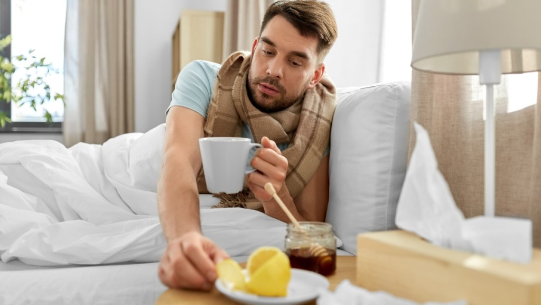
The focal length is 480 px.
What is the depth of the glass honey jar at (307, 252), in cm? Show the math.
Opposite edges: (322, 222), (322, 275)
True size ≈ 9.1 cm
Apparent size = 275 - 222 = 53 px
Distance from the camera = focal length × true size / apparent size = 480 × 9.1 / 53 = 82.4 cm
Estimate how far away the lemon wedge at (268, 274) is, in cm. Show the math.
Opposite edges: (268, 246), (268, 296)
True size ≈ 6.7 cm
Apparent size = 296 - 246 = 50 px
Distance from the camera = focal length × true size / apparent size = 480 × 6.7 / 50 = 64.3 cm
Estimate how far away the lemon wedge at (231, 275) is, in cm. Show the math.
Opposite edges: (231, 259), (231, 289)
True size ≈ 4.2 cm
Apparent size = 289 - 259 = 30 px
Distance from the camera = focal length × true size / apparent size = 480 × 4.2 / 30 = 67.2 cm
